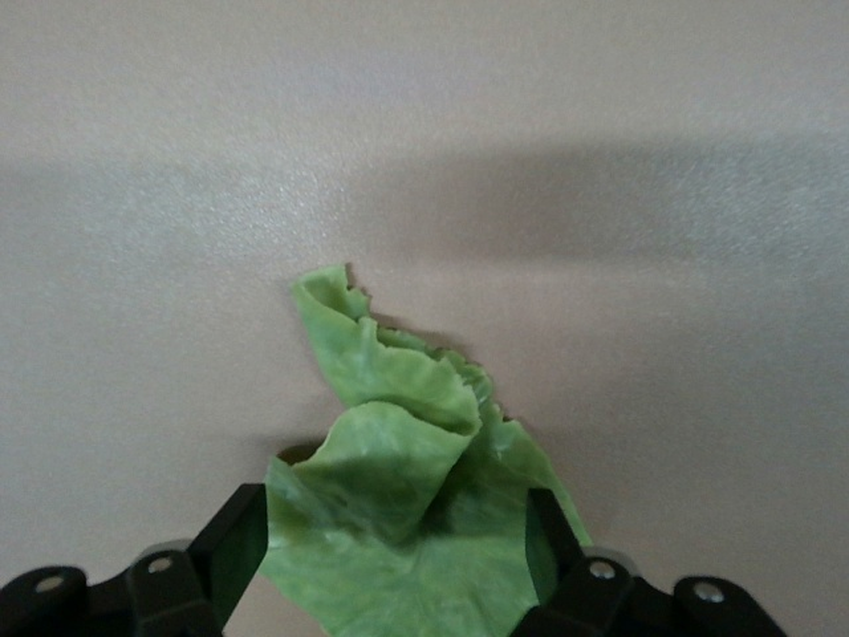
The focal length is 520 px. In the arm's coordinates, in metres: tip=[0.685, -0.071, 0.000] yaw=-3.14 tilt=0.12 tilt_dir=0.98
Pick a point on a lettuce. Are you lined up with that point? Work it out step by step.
Lettuce: at (398, 465)
Spot straight below the gripper: (396, 518)
Offset right in the picture ~ 0.003 m
Offset up in the picture ~ 0.023 m
Picture right, in the arm's axes = (cos(yaw), sin(yaw)) = (cos(-3.14), sin(-3.14)) = (-1.000, -0.002)
Picture up, in the arm's axes = (-sin(yaw), cos(yaw)) = (0.002, -1.000)
Move = offset right * picture right + offset up * picture up = 0.003 * (-1.000, -0.002) + 0.023 * (0.002, -1.000) = (-0.003, -0.023) m
Target = tip + move = (0.685, -0.071) + (-0.003, -0.023) = (0.682, -0.094) m
Length of the move = sqrt((-0.003)**2 + (-0.023)**2) = 0.023 m
Lined up (within 0.02 m)? 0.023 >= 0.02, so no
